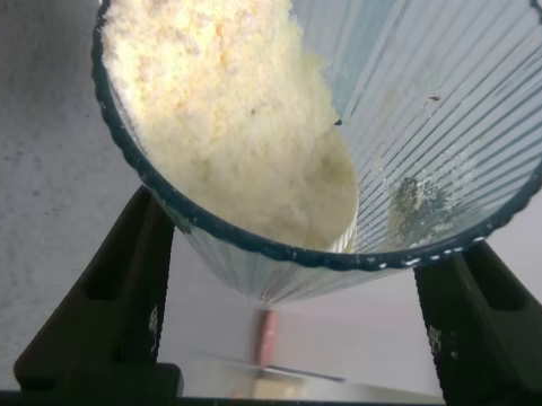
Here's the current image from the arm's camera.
Camera-to-point at 59,236 range (m)?
0.26 metres
Would you say the point at 81,305 or the point at 37,130 is farther from the camera?
the point at 37,130
depth of the point at 15,95
In m, please.
0.21 metres
Figure out whether the point at 178,309 or the point at 233,324 is nearer the camera.
the point at 178,309
